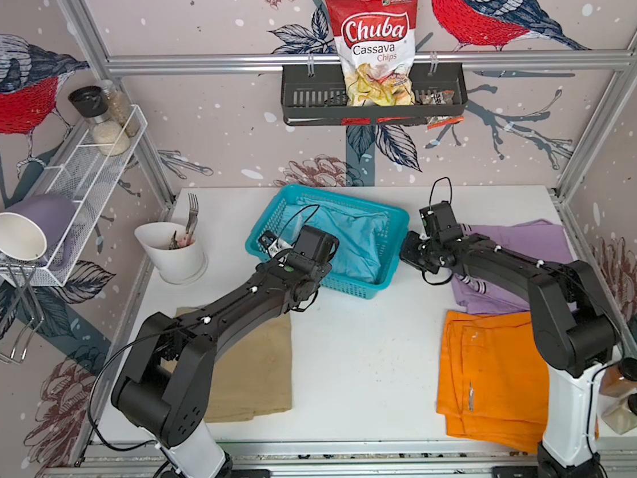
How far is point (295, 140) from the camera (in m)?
1.153
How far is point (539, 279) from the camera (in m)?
0.567
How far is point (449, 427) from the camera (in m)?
0.818
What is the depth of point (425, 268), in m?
0.926
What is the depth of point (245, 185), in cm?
125.3
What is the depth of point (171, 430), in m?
0.449
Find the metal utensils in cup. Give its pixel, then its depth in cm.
(187, 238), 102.0 cm
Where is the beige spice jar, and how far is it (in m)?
(633, 413), 0.750 m
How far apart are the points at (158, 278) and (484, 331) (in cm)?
79.0
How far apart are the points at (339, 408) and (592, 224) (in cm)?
84.4
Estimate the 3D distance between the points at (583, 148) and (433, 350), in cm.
69.5
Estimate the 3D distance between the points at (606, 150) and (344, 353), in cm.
86.2
